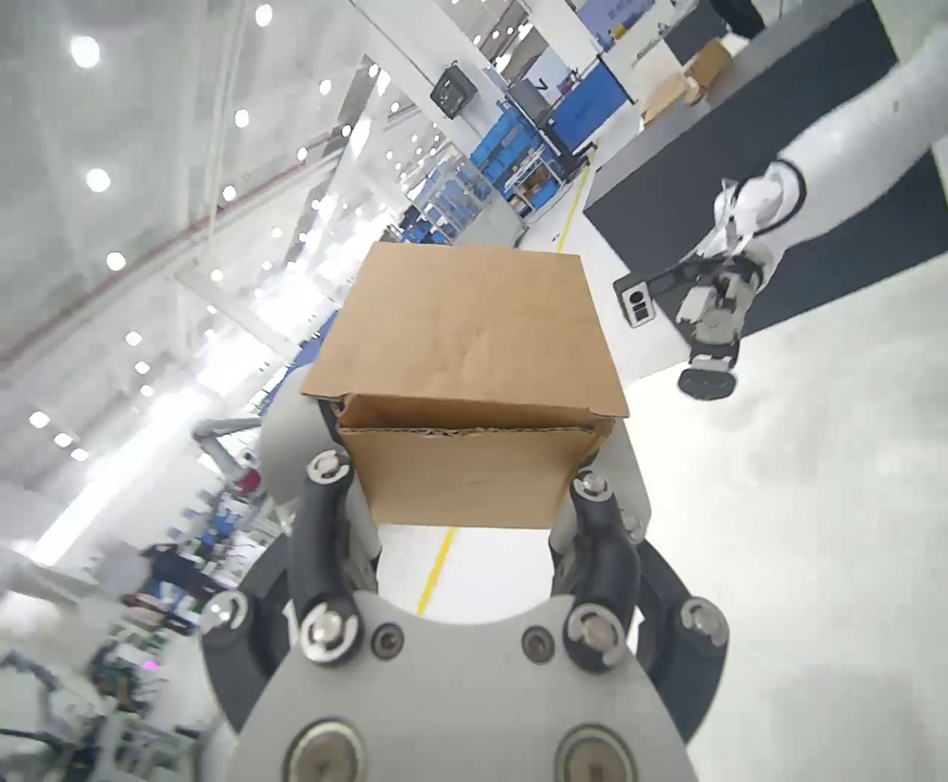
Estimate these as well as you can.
narrower than 2 inches, the small brown corrugated cardboard carton at (469, 375)? Yes or no? no
